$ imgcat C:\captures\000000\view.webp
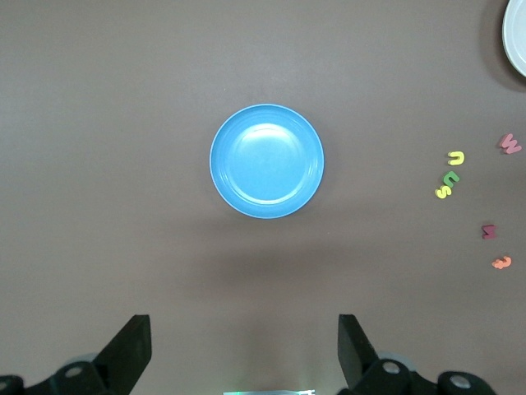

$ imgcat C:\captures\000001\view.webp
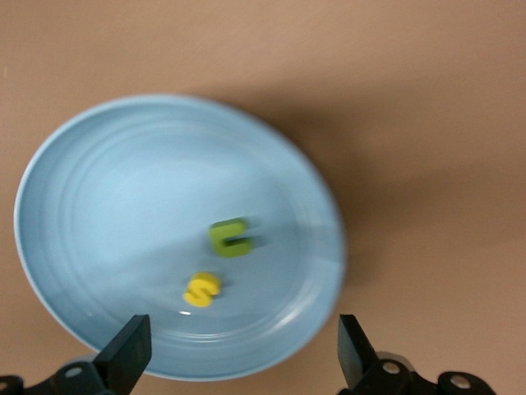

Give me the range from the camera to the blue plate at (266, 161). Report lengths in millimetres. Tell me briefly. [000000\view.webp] Somewhere near 569 millimeters.
